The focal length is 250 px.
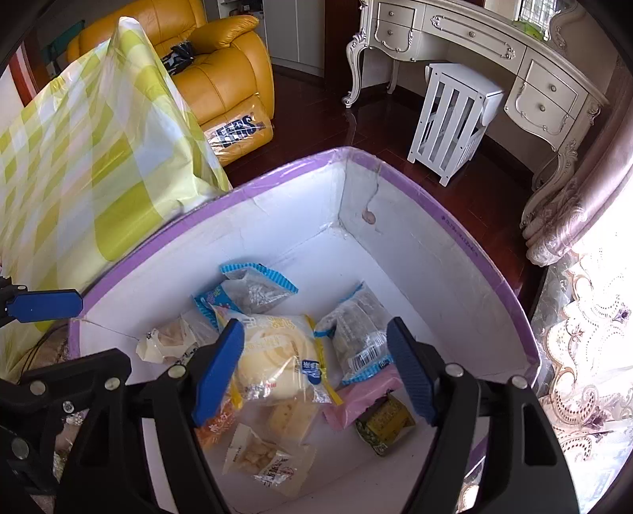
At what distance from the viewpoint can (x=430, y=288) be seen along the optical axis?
0.691ft

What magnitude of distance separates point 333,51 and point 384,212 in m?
1.50

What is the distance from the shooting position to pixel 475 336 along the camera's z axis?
175mm

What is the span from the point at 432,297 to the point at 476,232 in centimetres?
85.2

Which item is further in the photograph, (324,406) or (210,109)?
(210,109)

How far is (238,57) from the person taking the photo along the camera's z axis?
27.30 inches

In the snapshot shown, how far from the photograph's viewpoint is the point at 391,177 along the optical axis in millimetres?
185

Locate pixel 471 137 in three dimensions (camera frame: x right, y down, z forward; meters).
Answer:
(0.612, -0.474, 0.739)

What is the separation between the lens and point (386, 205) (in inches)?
8.39

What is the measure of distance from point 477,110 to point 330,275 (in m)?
0.83

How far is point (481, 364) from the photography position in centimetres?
17.4

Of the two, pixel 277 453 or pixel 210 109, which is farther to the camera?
pixel 210 109

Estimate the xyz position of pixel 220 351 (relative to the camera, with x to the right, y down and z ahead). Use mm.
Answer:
(-38, 38, 87)

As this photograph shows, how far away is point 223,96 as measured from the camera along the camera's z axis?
2.392 feet

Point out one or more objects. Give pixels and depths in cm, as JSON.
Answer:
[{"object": "box", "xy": [495, 277], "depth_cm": 14.0}, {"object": "snack packets", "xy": [277, 356], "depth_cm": 16.6}]

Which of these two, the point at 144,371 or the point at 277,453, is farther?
the point at 144,371

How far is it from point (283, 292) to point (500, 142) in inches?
62.17

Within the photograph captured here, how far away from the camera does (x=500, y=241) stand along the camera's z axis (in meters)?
0.83
